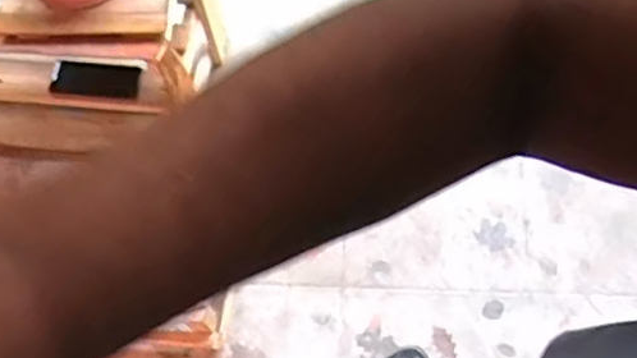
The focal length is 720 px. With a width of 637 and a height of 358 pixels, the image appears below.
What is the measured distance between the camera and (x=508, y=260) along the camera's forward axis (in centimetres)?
149.4

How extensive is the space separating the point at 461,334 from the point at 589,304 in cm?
28.0

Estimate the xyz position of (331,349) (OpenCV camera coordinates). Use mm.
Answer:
(28, 348, 1454)

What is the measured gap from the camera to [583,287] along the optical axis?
1.470 m

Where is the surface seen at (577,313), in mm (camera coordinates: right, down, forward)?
(542, 282, 1461)

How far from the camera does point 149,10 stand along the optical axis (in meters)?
1.300

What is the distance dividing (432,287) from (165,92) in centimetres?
67.6

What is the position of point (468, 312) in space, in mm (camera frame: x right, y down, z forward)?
(312, 277, 1464)

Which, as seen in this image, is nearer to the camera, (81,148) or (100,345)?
(100,345)

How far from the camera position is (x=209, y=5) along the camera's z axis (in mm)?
1645

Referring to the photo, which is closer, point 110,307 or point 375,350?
point 110,307

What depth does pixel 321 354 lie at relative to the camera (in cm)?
145.1

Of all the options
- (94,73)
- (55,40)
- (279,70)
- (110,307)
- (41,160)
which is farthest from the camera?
(41,160)

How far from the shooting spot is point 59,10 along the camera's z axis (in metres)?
1.292

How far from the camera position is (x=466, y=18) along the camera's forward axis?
0.260m

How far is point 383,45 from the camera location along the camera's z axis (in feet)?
0.874

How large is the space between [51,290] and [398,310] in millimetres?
1284

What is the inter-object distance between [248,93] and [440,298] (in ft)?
4.164

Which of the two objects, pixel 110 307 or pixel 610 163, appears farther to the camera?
pixel 610 163

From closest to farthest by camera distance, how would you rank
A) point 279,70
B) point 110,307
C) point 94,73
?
point 110,307
point 279,70
point 94,73

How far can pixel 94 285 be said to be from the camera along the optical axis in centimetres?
22.5

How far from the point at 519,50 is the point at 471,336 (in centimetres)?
126.5
